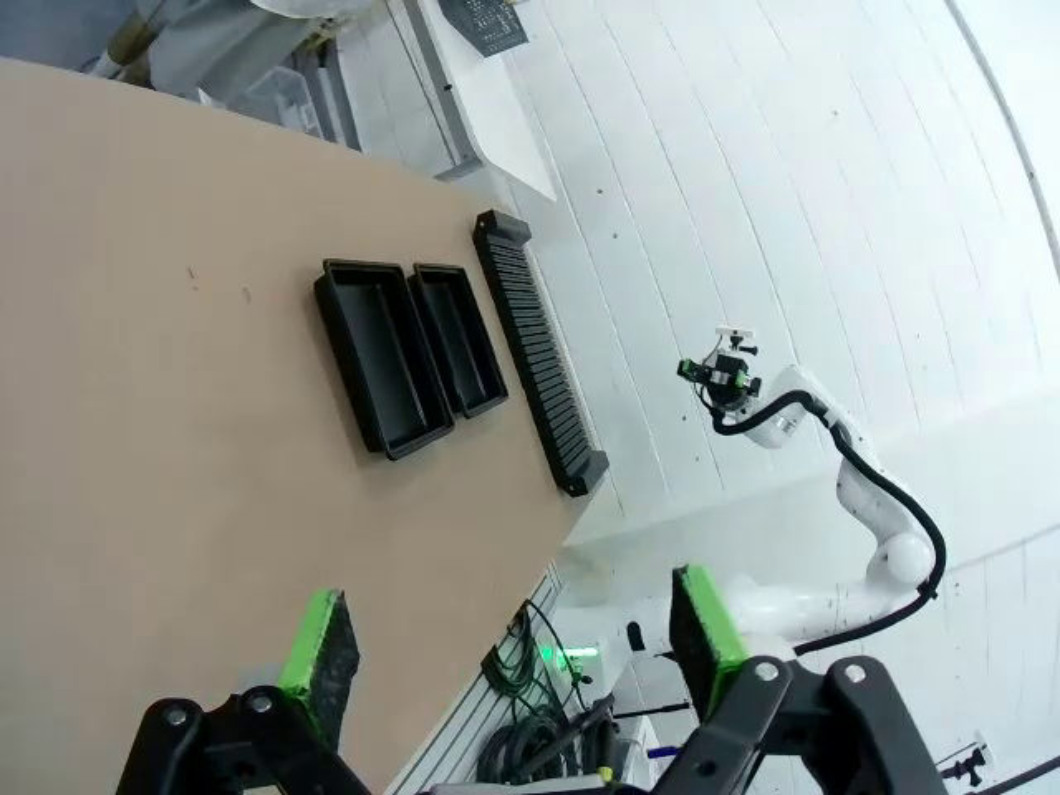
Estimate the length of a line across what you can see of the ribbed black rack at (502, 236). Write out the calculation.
Actual span: about 46.8 cm
Edge pixels: (492, 210), (588, 491)
Span in the image = sqrt((588 - 492)^2 + (491 - 210)^2) = 297 px
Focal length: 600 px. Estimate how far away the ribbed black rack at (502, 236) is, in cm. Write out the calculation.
Depth = focal length * actual span / span in the image = 600 * 46.8 / 297 = 94.5 cm
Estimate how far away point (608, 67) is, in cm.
191.1
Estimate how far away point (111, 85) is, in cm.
32.5
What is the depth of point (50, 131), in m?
0.273
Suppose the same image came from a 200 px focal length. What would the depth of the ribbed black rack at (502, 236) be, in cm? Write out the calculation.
Depth = focal length * actual span / span in the image = 200 * 46.8 / 297 = 31.5 cm
